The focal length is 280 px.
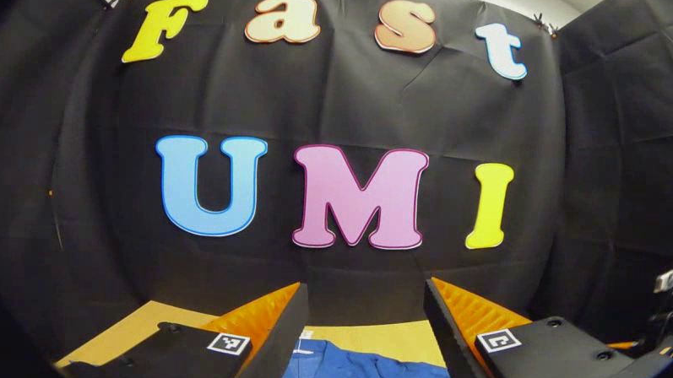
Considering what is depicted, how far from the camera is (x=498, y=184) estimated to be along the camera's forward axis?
76.1 cm

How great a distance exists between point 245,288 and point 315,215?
0.353 m

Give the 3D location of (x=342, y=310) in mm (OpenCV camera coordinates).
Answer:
(10, 429, 760)

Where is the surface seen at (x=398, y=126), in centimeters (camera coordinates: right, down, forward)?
(17.1, -19.6, 71.0)

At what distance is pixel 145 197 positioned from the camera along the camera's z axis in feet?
2.230

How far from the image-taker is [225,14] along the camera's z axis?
64.1 cm

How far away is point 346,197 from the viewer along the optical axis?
71.7cm

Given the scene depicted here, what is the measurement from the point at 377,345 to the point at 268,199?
1.826 ft

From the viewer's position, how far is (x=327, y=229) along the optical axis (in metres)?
0.725

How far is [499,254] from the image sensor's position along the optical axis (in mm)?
801

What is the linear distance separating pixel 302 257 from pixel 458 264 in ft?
1.609

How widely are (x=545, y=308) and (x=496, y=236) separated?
50.8 cm

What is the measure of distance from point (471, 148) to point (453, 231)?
0.295 metres

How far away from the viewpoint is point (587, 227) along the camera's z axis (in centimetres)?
65.0

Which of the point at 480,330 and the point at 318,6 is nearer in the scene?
the point at 480,330

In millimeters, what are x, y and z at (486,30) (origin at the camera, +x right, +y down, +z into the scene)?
(518, -630, 687)

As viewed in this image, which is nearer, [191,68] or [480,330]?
[480,330]

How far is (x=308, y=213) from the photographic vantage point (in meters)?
0.717

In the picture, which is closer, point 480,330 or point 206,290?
point 480,330

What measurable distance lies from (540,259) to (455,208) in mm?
525

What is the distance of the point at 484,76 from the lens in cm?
71.8
